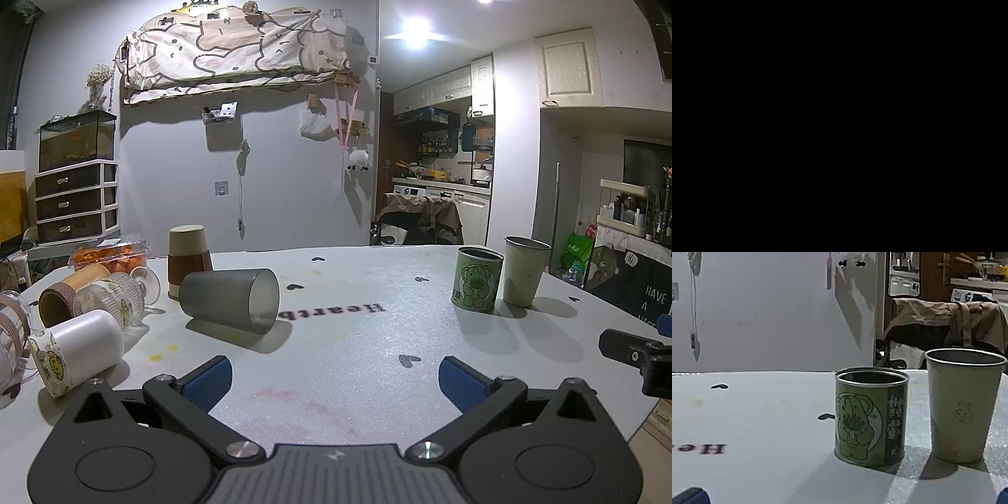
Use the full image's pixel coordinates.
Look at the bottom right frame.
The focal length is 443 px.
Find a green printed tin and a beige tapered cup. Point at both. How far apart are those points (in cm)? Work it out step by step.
Green printed tin: pixel (870, 417), depth ~ 40.9 cm
Beige tapered cup: pixel (965, 405), depth ~ 40.8 cm
Offset across the image ~ 9.0 cm
Depth offset = 40.9 - 40.8 = 0.1 cm
Total distance = sqrt(offset across the image**2 + depth offset**2) = sqrt(9.0**2 + 0.1**2) = 9.0 cm
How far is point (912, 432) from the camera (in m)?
0.511
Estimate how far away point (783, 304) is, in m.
1.345
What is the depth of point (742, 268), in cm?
129.6
